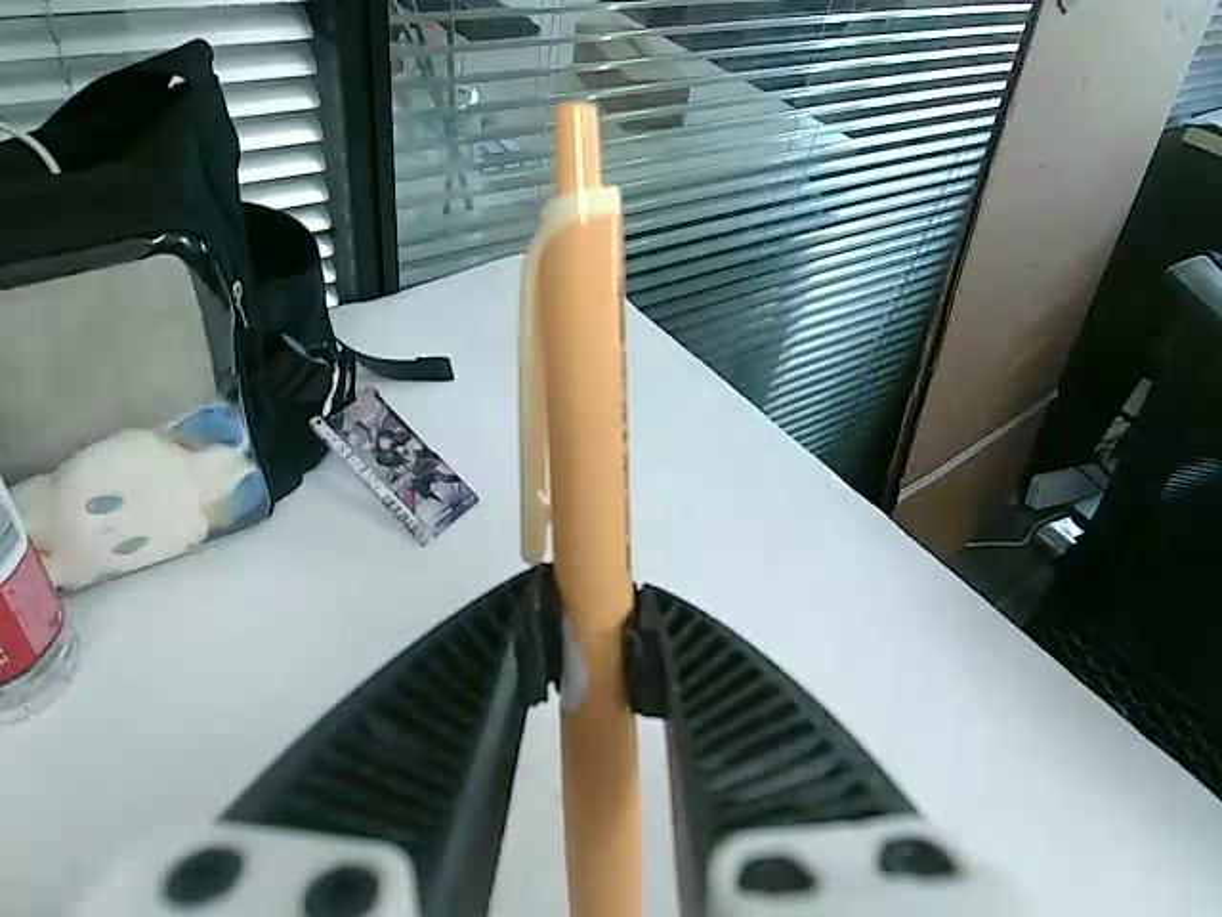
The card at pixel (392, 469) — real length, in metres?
about 0.096 metres

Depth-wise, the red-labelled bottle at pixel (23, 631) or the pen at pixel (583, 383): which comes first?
the pen

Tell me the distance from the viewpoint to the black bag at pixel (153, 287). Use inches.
about 15.4 inches

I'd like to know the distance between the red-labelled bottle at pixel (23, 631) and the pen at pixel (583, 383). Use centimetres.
about 37.3 centimetres

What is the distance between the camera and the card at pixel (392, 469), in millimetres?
about 519 millimetres

